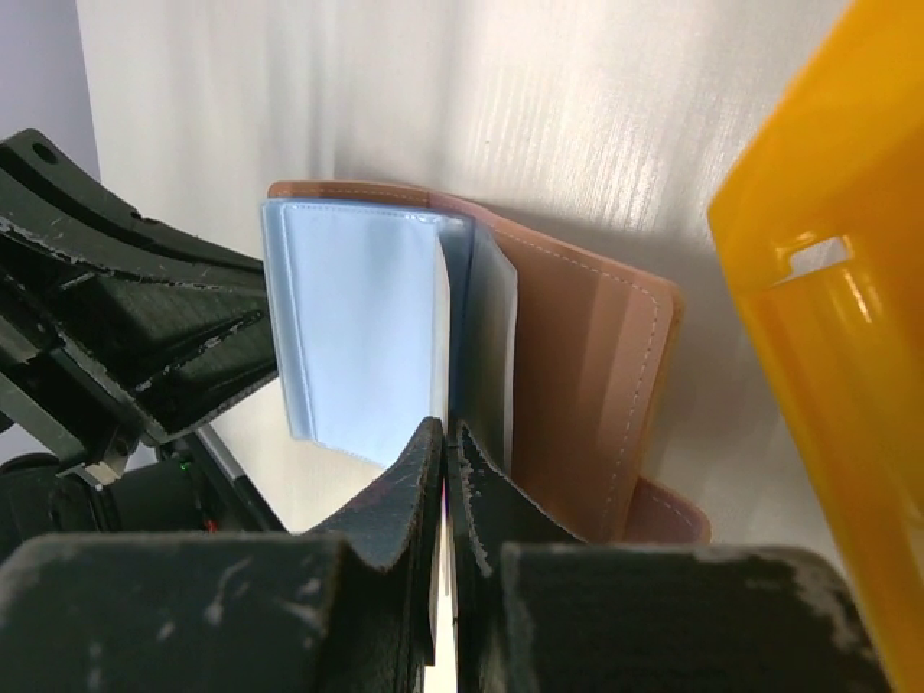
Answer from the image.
Input: Where in the image do you see the yellow tray, and how far from the camera (in centimetres)?
Output: (829, 377), 7.1 cm
